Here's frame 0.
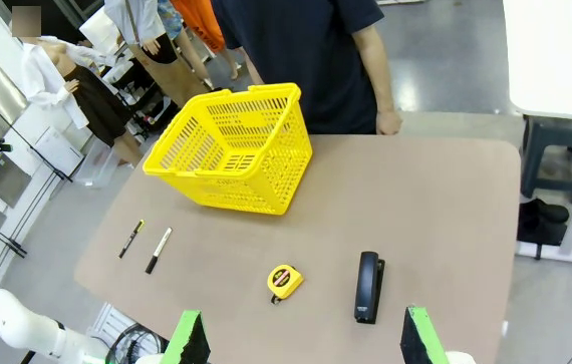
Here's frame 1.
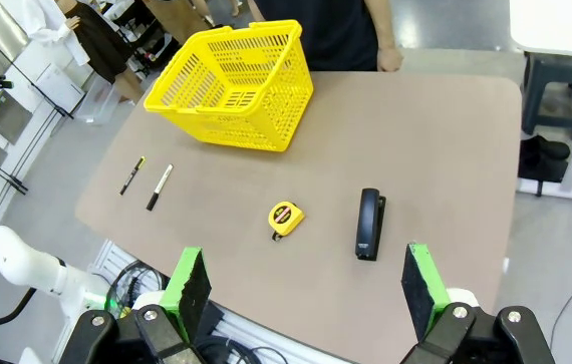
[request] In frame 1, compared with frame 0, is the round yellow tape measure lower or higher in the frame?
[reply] higher
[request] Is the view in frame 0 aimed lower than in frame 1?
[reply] no
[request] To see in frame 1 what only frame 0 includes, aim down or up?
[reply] up
